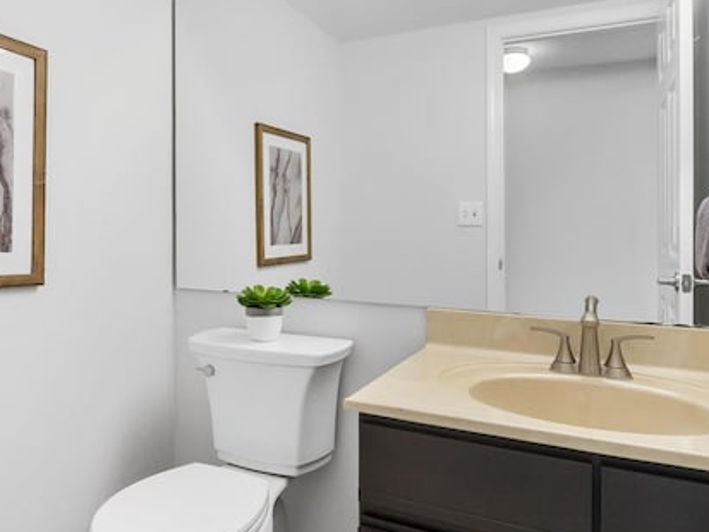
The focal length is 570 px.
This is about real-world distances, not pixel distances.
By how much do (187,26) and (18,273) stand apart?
3.41 feet

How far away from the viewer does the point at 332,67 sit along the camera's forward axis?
1.76 m

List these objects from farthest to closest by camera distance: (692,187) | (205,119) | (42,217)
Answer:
1. (205,119)
2. (42,217)
3. (692,187)

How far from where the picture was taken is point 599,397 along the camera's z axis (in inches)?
49.8

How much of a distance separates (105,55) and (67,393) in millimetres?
1043

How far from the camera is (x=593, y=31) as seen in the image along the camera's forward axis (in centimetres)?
142

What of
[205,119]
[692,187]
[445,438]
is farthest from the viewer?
[205,119]

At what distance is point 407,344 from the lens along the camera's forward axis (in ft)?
5.57

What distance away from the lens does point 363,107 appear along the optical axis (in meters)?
1.72

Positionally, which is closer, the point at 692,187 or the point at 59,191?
the point at 692,187

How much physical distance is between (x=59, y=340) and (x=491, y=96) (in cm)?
141

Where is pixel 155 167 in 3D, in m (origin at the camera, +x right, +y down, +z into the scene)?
(-0.70, -0.35, 1.98)

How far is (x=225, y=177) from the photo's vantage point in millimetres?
1957

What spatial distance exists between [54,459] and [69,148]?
35.6 inches

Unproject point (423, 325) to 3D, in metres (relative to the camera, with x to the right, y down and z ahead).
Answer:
(0.20, 0.17, 1.67)

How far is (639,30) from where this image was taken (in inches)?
54.3

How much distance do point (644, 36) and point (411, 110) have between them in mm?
615

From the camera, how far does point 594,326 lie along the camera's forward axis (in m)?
1.32

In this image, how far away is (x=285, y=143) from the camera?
1.85 m

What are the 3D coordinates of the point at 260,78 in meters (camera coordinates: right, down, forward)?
(-0.32, -0.63, 1.89)

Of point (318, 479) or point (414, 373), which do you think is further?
point (318, 479)

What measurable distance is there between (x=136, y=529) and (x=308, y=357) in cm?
57

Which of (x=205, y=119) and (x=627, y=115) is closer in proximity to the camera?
(x=627, y=115)
